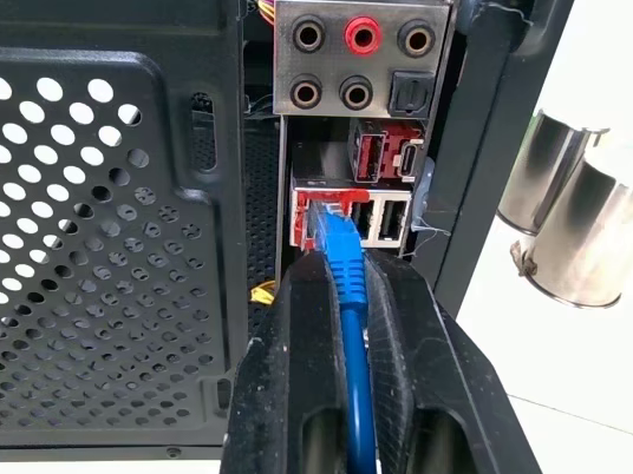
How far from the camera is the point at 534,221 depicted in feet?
1.178

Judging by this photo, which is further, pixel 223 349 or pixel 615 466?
pixel 615 466

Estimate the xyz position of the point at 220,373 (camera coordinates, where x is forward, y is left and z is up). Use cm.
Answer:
(16.8, 3.5, -4.9)

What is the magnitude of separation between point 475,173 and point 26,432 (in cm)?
18.7

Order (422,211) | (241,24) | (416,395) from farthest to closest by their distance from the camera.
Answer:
(422,211) > (241,24) > (416,395)

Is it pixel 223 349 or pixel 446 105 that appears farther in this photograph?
pixel 223 349

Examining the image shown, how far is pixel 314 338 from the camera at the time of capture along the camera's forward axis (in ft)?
0.216

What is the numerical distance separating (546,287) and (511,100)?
9.36 inches

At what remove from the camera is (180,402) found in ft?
0.577

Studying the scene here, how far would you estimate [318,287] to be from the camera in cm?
7.6

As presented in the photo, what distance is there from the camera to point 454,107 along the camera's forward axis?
11.3cm

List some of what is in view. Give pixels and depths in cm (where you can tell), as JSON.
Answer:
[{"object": "blue ethernet cable", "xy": [353, 330]}, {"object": "red-rimmed port", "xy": [310, 209], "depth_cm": 12.8}]

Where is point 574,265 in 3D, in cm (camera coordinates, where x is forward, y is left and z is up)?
(29.7, -16.1, -1.8)

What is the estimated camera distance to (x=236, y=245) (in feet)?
0.432

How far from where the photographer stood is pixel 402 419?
0.208 ft

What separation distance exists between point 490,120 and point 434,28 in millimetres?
27

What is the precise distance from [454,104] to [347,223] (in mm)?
38

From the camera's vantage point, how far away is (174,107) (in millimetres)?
106
